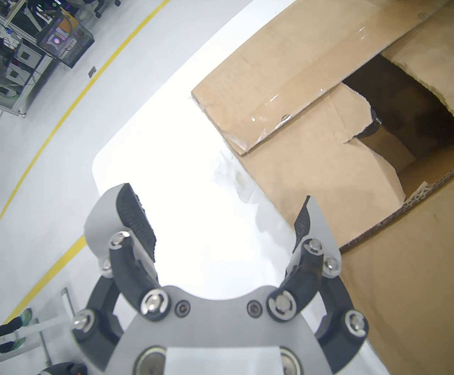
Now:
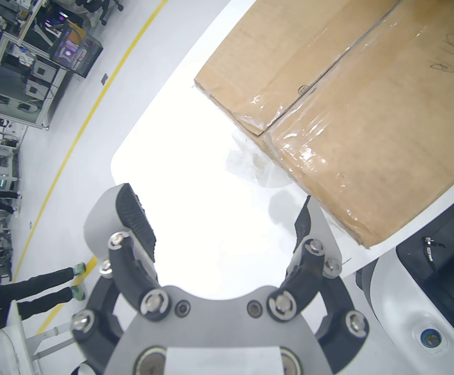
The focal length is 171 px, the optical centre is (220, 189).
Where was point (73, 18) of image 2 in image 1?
[66, 7]
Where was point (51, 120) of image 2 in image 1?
[30, 107]
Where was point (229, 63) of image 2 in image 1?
[224, 83]
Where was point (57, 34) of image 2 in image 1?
[48, 21]
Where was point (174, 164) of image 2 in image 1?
[160, 169]
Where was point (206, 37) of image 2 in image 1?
[202, 48]
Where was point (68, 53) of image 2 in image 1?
[56, 41]
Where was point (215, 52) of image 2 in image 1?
[211, 70]
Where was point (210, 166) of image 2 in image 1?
[196, 174]
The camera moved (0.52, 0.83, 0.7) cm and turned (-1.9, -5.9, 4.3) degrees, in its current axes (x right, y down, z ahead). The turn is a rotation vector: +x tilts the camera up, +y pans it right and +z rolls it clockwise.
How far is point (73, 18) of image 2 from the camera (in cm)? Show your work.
In image 1: (66, 7)
Lens distortion: too large to triangulate
Estimated depth ≈ 202.9 cm
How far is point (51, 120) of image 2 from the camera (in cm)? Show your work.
In image 1: (30, 107)
Lens distortion: too large to triangulate
Estimated depth ≈ 251.4 cm
